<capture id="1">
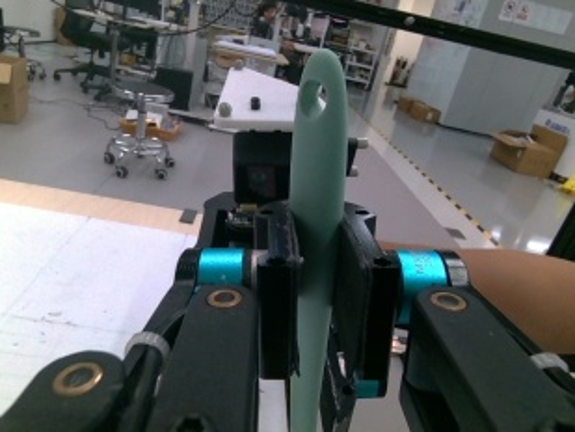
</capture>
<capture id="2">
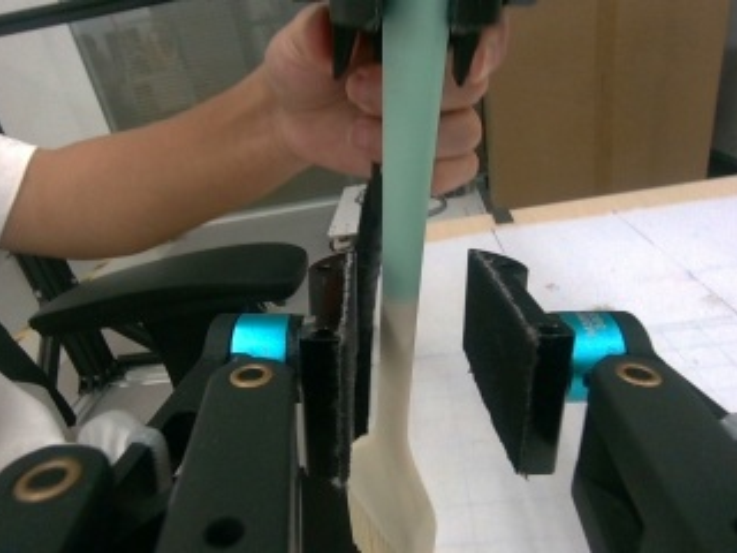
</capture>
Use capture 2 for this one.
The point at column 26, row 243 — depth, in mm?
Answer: 365 mm
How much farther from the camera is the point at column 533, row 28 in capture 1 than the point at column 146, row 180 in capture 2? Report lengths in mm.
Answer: 3924 mm
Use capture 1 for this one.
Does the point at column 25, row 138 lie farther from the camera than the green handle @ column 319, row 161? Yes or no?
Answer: yes
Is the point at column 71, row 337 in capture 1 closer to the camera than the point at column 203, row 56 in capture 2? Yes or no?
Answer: yes
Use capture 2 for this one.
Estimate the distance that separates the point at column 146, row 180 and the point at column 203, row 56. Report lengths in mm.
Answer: 2343 mm
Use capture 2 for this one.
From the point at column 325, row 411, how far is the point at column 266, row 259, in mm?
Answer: 387 mm
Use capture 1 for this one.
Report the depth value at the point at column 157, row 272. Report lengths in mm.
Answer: 443 mm
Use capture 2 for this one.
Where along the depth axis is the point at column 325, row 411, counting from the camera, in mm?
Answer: 74 mm
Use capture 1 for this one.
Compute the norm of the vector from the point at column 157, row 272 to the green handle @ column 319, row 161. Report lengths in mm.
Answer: 391 mm
